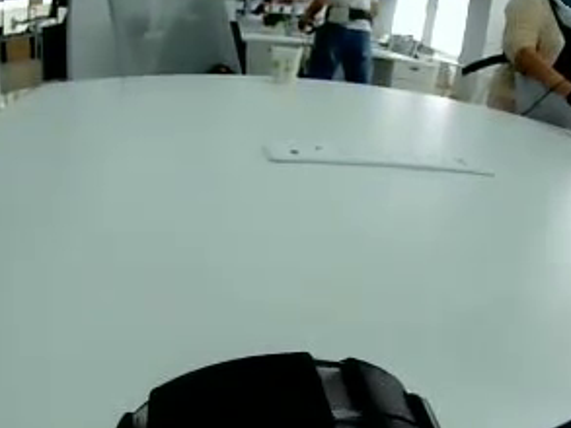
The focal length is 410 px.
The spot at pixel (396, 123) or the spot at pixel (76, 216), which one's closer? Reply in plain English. The spot at pixel (76, 216) is in front.
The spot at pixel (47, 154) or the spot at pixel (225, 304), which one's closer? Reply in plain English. The spot at pixel (225, 304) is in front.
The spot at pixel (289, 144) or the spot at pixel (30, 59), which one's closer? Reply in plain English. The spot at pixel (289, 144) is in front.
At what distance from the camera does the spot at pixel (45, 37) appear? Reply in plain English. Close to 4223 mm.
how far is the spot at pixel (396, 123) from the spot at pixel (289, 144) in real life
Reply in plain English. Somewhere around 285 mm.
